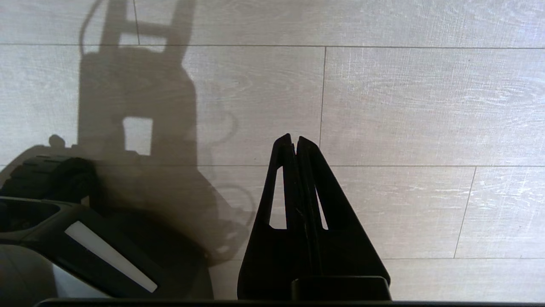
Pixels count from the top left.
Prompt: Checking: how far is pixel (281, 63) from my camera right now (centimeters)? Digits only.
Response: 41.8

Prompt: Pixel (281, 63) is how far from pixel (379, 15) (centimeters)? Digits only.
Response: 15.6

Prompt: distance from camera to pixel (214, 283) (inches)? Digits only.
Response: 21.6

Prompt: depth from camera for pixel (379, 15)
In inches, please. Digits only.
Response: 15.5

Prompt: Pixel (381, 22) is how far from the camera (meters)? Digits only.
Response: 0.397

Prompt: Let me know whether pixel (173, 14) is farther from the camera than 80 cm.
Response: No

